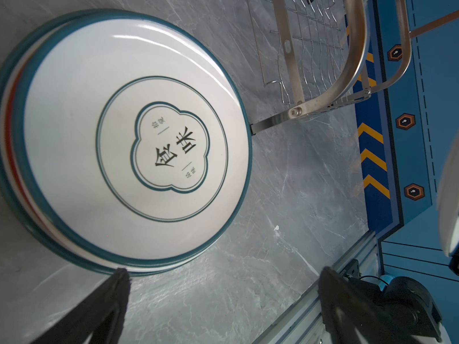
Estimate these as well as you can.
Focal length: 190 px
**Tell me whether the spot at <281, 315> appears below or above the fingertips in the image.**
Below.

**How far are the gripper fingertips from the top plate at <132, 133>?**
Roughly 11.7 centimeters.

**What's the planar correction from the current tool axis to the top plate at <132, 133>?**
7.2 centimeters left, 4.4 centimeters up.

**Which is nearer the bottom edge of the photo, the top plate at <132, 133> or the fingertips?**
The fingertips.

